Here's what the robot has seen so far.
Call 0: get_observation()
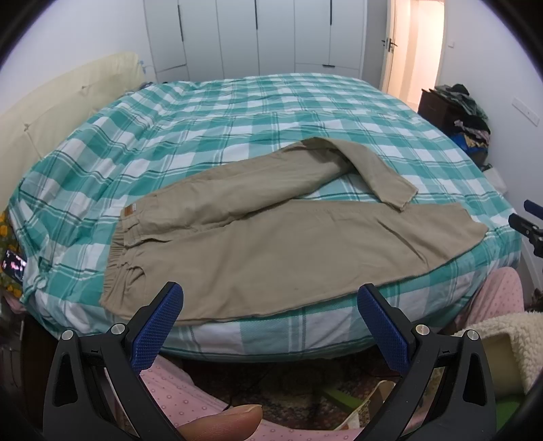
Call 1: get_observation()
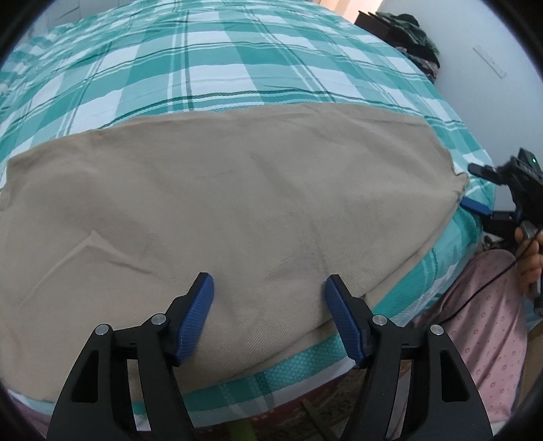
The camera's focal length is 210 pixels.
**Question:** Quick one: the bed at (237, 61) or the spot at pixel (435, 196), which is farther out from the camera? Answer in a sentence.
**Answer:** Between the spot at pixel (435, 196) and the bed at (237, 61), the one lying at greater depth is the bed at (237, 61).

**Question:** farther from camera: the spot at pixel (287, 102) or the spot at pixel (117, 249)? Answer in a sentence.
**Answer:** Between the spot at pixel (287, 102) and the spot at pixel (117, 249), the more distant from the lens is the spot at pixel (287, 102).

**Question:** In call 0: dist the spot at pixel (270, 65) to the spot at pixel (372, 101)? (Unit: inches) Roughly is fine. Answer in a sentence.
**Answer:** The real-world distance between the spot at pixel (270, 65) and the spot at pixel (372, 101) is approximately 62 in.

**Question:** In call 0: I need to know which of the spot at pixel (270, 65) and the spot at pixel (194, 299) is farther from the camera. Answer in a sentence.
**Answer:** Of the spot at pixel (270, 65) and the spot at pixel (194, 299), the one with the larger depth is the spot at pixel (270, 65).

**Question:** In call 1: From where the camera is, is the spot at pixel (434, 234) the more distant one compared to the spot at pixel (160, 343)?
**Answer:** Yes.

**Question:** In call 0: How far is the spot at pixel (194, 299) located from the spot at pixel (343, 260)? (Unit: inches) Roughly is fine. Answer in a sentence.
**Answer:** Measured point to point, the spot at pixel (194, 299) and the spot at pixel (343, 260) are 10 in apart.

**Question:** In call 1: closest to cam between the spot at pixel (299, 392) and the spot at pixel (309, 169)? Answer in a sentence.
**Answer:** Between the spot at pixel (299, 392) and the spot at pixel (309, 169), the one more in the foreground is the spot at pixel (299, 392).

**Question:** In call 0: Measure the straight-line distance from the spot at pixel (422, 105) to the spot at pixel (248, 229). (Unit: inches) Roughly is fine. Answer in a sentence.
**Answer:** The spot at pixel (422, 105) and the spot at pixel (248, 229) sit about 97 in from each other.

